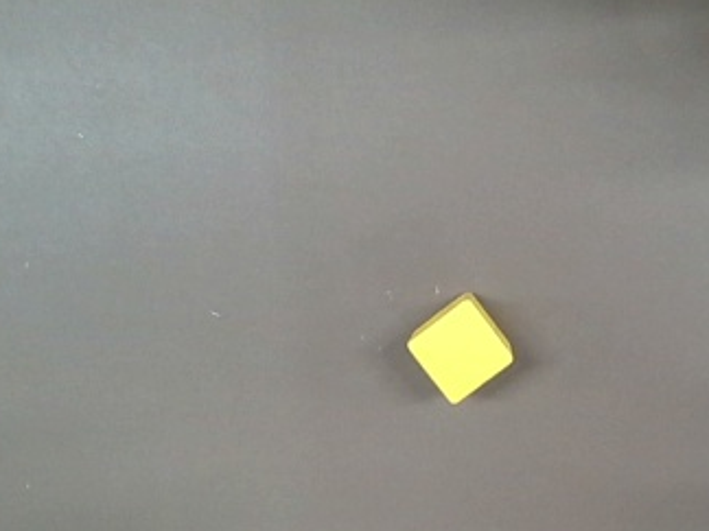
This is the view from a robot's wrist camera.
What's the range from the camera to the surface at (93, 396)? 0.615 metres
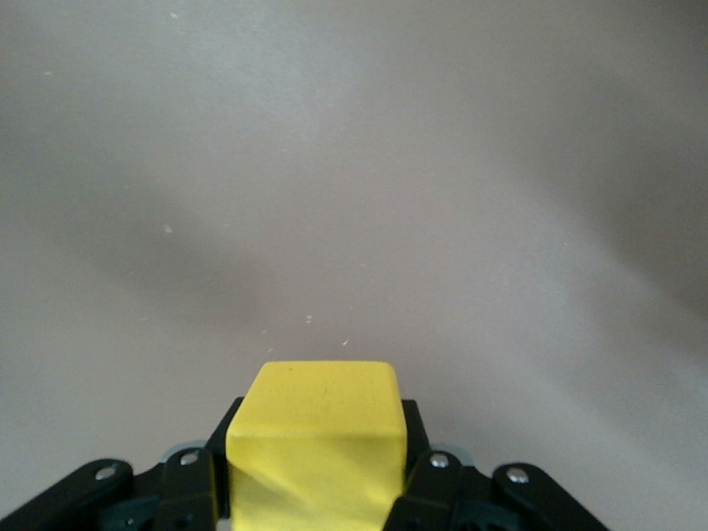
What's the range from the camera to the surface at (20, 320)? 0.316 metres
